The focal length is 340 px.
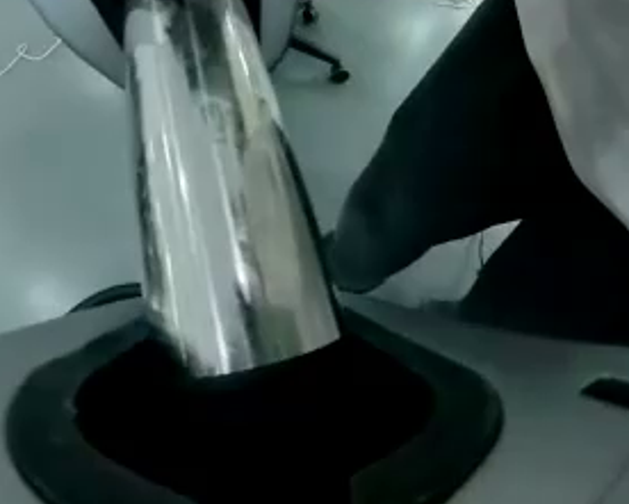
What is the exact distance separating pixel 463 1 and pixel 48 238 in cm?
203.7

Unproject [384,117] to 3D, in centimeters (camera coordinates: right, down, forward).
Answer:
(24.7, -43.5, 110.3)

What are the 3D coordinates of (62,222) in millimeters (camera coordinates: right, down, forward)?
(-716, -39, 846)

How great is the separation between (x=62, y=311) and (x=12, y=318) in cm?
15.6

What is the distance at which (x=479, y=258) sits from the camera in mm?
1003

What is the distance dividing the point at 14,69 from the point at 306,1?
4.293ft

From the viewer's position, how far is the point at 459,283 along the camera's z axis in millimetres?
970

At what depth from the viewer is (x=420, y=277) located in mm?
965

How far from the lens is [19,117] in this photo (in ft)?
2.96

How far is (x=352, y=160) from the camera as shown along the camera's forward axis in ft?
3.41

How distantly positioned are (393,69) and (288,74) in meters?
0.41

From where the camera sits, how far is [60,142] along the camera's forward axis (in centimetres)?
90.6

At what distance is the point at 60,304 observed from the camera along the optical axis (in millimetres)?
791

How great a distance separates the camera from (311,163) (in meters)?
1.02

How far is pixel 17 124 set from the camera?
890 mm

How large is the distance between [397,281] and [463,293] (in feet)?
0.62

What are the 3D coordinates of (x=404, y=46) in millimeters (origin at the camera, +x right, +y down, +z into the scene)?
(403, -798, 1233)

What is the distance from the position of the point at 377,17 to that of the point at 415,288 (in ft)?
3.76
